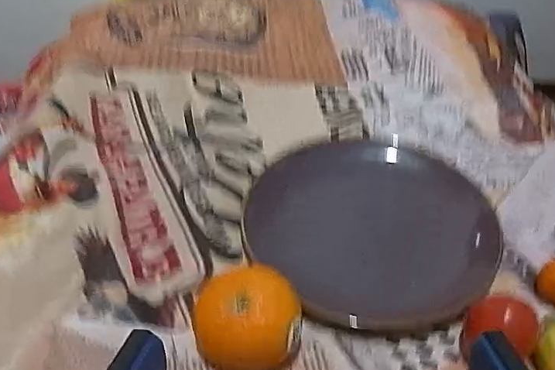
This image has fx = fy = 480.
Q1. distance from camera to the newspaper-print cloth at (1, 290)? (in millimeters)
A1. 264 millimeters

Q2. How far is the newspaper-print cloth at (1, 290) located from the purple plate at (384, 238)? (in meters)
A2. 0.279 meters

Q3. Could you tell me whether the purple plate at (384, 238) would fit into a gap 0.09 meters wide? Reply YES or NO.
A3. NO

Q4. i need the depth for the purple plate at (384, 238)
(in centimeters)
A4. 35.5 centimeters

